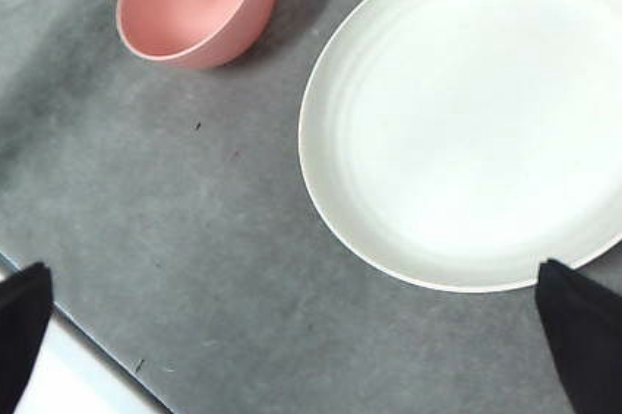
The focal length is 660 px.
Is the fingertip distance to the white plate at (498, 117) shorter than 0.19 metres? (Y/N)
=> N
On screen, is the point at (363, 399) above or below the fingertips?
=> The point at (363, 399) appears below the fingertips in the camera image.
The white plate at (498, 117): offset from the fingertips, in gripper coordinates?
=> Move 0.109 metres right, 0.053 metres down and 0.227 metres forward.
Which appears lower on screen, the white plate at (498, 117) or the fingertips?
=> The fingertips are lower in the image.
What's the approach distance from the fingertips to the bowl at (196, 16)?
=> 0.382 metres along the approach axis.
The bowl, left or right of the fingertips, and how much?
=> 0.072 metres left, approximately.
